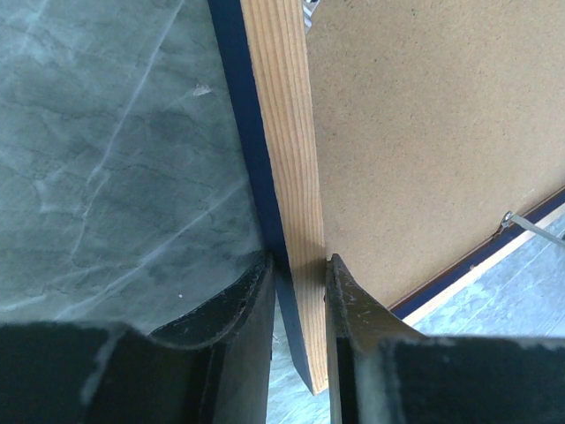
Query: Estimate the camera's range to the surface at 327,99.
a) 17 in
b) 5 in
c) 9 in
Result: b)
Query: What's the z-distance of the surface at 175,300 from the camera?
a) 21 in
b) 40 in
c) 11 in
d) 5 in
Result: d)
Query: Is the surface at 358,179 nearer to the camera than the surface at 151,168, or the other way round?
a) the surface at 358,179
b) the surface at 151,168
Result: b)
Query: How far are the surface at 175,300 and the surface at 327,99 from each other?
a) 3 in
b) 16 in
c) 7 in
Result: a)
